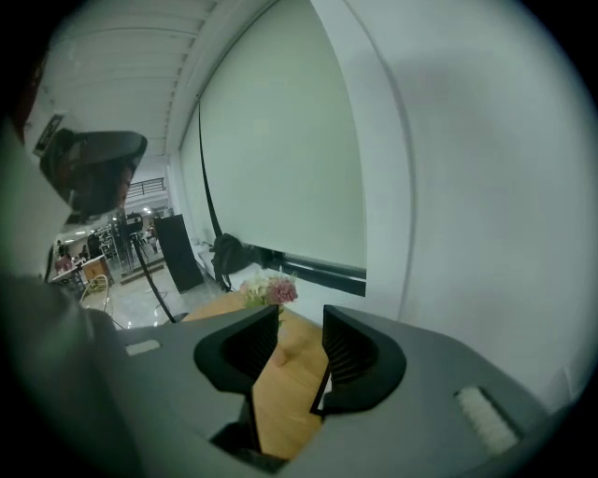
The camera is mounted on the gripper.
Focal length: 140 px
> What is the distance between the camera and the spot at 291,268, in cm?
The camera is 103.2 centimeters from the spot at 291,268.
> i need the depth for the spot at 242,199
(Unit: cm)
Estimated at 97.4 centimeters.
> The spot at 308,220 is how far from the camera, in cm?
About 65.2 centimeters from the camera.
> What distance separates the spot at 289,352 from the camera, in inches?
About 14.7 inches.
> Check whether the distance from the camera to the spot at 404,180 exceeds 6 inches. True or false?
true
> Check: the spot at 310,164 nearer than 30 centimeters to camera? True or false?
false
